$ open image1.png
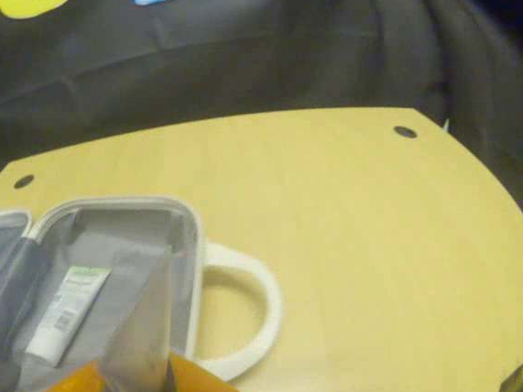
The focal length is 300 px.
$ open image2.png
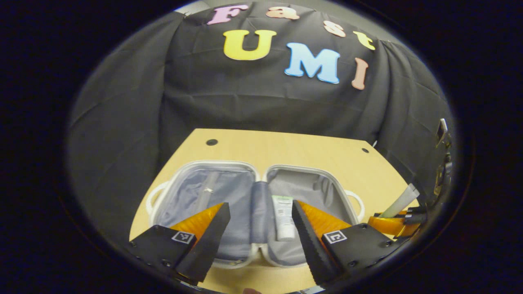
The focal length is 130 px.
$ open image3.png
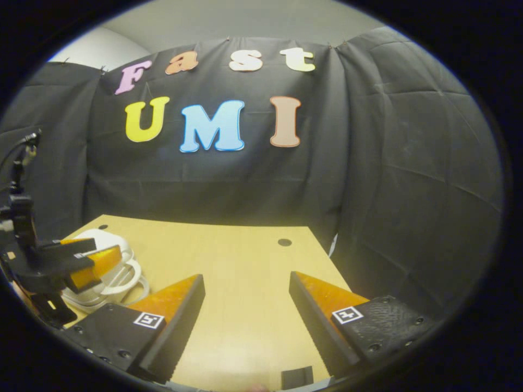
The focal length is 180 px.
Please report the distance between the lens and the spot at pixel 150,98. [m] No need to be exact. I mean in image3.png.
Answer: 0.69
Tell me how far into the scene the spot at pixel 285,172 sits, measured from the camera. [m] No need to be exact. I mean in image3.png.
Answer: 0.82
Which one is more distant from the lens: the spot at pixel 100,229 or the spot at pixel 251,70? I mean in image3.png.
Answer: spot at pixel 251,70
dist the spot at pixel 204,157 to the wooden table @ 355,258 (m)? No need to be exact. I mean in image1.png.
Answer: 0.32
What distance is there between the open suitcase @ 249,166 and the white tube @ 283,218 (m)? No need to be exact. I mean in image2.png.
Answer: 0.20
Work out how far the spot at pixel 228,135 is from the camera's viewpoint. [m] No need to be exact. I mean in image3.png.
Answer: 0.76
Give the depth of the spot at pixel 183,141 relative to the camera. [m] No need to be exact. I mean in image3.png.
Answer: 0.76
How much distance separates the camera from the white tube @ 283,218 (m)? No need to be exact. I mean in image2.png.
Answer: 0.27
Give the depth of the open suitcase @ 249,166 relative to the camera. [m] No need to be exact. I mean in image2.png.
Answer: 0.39
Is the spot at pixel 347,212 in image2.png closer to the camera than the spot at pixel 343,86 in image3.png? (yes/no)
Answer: yes
